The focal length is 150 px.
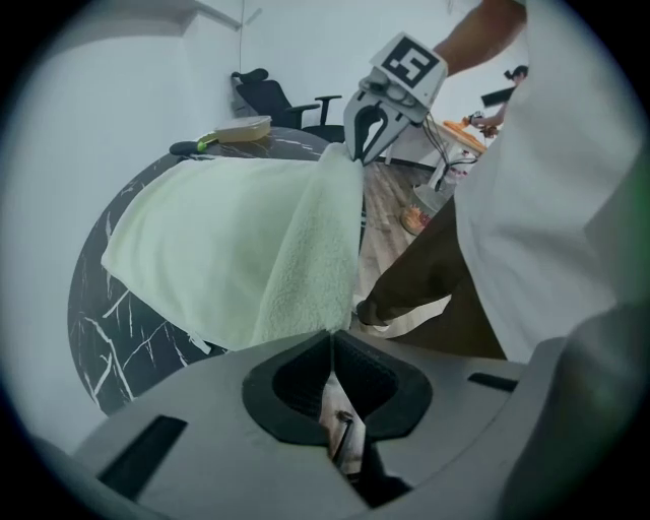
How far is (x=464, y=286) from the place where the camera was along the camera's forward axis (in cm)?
15.7

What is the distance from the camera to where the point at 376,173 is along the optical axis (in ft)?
5.286

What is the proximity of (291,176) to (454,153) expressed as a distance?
4.494 ft

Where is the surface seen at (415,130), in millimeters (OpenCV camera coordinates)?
(1102, -1589, 1417)

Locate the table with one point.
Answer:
(103, 315)

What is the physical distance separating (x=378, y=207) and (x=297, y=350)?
1398 mm

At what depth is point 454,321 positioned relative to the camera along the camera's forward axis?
0.157 m

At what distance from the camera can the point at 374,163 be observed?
1.751 m

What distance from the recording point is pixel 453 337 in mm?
146

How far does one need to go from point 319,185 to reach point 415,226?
3.946ft

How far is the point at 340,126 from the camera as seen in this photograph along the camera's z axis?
1.147 meters

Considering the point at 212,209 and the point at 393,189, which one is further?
the point at 393,189

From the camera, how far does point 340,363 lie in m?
0.095

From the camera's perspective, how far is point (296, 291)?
122 millimetres

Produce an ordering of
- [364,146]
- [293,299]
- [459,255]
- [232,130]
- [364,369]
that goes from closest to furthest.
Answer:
[364,369]
[293,299]
[459,255]
[364,146]
[232,130]

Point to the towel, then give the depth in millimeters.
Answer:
(234, 254), 153 millimeters

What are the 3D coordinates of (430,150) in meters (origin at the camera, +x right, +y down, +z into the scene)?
(1.431, -1.495, 1.636)

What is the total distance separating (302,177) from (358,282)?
784mm

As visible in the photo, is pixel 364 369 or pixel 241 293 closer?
pixel 364 369
